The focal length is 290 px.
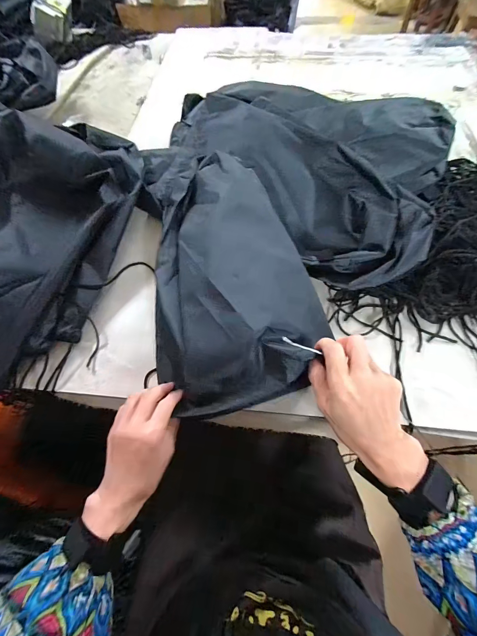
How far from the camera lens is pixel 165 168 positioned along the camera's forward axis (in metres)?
0.578

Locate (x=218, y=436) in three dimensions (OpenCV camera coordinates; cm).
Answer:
(-3.6, 21.7, 53.1)

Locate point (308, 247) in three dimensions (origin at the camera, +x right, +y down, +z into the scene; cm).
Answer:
(11.7, -11.8, 48.5)

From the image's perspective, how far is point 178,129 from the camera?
24.42 inches

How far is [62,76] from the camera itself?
0.819 meters

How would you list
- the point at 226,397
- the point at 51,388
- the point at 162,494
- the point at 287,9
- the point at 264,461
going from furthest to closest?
the point at 287,9 → the point at 264,461 → the point at 162,494 → the point at 51,388 → the point at 226,397

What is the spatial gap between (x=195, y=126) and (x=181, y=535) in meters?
0.727

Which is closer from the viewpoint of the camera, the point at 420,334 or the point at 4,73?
the point at 420,334

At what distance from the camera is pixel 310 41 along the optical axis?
0.894 m

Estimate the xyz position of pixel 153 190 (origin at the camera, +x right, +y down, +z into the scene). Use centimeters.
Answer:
(-15.8, -23.7, 53.8)

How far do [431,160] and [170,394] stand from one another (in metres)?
0.581

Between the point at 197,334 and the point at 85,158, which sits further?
the point at 85,158

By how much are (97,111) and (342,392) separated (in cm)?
91.2

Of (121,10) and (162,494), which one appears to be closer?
(162,494)

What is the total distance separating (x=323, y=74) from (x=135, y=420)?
96.8 cm

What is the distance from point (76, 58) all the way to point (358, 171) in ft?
3.112

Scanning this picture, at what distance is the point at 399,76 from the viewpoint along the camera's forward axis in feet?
2.520

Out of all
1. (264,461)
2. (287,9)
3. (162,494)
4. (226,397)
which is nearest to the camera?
(226,397)

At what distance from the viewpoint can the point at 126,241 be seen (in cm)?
51.8

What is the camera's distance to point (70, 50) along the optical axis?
886 mm

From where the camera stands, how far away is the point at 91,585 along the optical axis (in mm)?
270

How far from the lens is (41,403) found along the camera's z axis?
0.973 metres

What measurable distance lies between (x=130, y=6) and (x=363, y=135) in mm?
1993
